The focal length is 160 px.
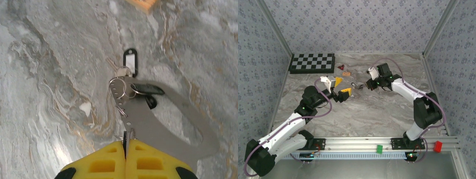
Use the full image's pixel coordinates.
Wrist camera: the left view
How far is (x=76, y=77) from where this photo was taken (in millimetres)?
264

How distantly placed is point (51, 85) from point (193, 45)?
0.752 feet

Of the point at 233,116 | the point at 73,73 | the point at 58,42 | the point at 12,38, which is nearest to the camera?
the point at 233,116

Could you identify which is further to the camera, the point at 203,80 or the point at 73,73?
the point at 73,73

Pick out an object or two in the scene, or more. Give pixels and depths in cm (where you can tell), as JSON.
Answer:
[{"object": "keyring", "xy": [116, 87]}, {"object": "marble table", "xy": [40, 71], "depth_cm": 28.9}]

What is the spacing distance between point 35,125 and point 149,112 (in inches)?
7.23

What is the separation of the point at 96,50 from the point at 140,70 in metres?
0.09

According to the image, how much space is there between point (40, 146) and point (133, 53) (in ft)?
0.66

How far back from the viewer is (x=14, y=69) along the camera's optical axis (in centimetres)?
30.9

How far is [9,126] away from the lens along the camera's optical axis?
0.907 ft

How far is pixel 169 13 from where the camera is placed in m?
0.24

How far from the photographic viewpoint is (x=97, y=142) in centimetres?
22.5

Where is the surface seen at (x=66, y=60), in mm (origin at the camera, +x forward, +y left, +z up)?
(279, 90, 51)

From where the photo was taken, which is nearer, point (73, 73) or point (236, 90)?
point (236, 90)

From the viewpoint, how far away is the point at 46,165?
0.780ft

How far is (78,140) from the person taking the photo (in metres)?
0.23

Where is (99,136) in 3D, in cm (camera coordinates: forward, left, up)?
(22.6, 2.7, -6.5)

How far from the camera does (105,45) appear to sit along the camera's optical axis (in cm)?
26.3
